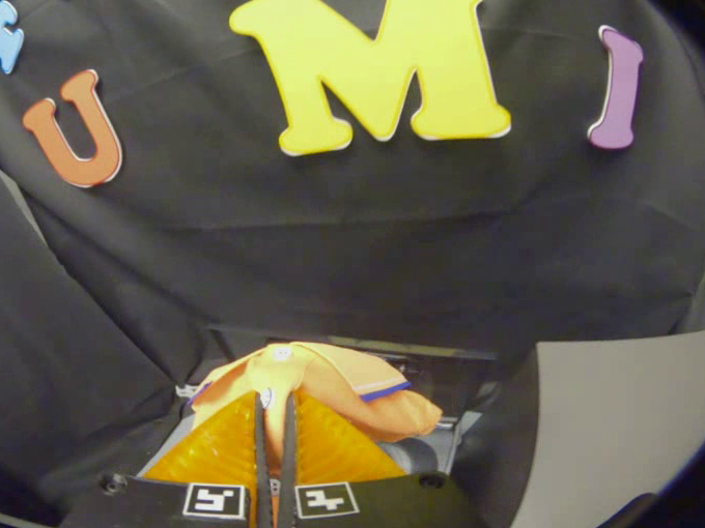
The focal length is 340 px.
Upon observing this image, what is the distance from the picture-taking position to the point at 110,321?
88.1 cm

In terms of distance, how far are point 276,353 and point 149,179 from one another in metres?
0.649

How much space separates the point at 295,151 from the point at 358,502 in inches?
22.13

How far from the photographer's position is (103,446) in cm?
84.5

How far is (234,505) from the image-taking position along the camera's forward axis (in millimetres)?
55

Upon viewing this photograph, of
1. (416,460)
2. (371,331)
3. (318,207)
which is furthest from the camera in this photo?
(371,331)

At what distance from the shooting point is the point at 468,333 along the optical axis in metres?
0.808

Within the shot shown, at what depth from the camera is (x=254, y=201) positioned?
0.633m

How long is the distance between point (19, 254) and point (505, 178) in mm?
1186

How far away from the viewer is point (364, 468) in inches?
3.35

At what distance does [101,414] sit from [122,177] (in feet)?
3.159

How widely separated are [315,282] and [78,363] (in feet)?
2.754

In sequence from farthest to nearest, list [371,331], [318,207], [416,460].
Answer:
[371,331], [318,207], [416,460]

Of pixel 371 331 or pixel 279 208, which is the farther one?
pixel 371 331

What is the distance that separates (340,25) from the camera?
36.4 cm

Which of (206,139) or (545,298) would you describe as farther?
(545,298)

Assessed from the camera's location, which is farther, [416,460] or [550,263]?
[550,263]

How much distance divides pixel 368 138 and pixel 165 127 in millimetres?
375

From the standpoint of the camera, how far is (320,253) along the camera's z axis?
70.9 centimetres

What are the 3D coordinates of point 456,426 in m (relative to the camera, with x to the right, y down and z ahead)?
(0.181, 0.289, 0.470)

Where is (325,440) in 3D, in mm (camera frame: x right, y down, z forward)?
(-6, 68, 100)

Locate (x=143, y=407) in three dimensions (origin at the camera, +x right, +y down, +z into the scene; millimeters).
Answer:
(-762, 639, 1002)

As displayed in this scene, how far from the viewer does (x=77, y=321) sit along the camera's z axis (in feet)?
2.556
